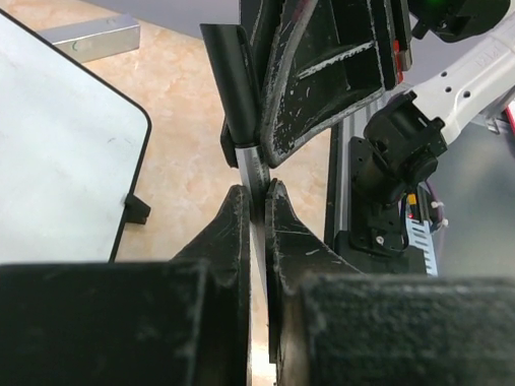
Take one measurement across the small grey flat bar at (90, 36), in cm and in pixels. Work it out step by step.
True size ≈ 5.6 cm
Edges: (87, 21), (95, 59)
Apparent size = √((95 - 87)² + (59 - 21)²) = 39 px
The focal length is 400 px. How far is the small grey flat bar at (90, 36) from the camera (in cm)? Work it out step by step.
Distance = focal length × true size / apparent size = 400 × 5.6 / 39 = 57.4 cm
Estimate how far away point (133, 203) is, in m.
0.408
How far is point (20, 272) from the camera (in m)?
0.034
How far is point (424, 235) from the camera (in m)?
0.524
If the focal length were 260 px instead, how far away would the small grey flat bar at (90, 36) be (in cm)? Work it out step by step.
Distance = focal length × true size / apparent size = 260 × 5.6 / 39 = 37.3 cm
